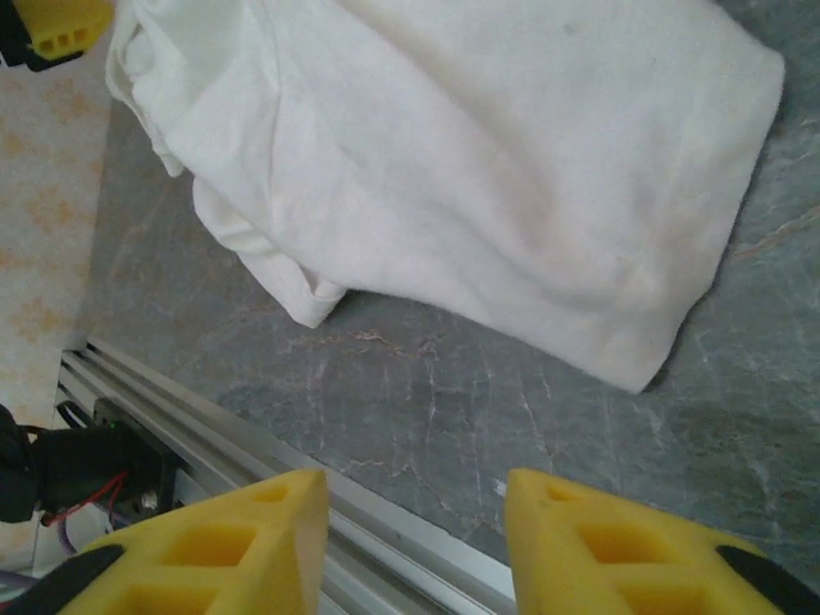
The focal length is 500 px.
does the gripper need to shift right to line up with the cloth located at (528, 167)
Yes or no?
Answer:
yes
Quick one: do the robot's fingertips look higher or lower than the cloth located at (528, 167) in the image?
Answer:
lower
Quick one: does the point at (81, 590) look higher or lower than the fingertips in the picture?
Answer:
lower
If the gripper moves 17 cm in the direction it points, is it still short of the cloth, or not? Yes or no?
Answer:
no
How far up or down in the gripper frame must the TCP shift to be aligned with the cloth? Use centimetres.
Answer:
up 4.4
